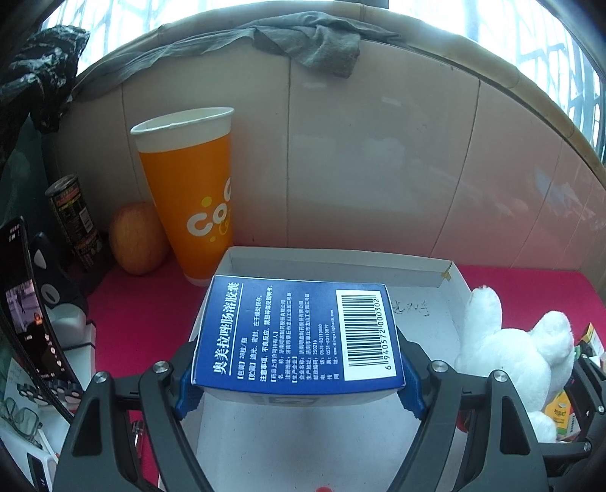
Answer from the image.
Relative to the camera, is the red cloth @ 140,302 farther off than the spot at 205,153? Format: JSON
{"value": true}
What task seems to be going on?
Moving a medicine box into or out of a white tray
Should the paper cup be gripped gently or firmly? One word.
Gently
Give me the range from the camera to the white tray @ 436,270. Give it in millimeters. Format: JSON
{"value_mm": 233}
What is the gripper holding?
The gripper is holding a blue box with white text and a barcode.
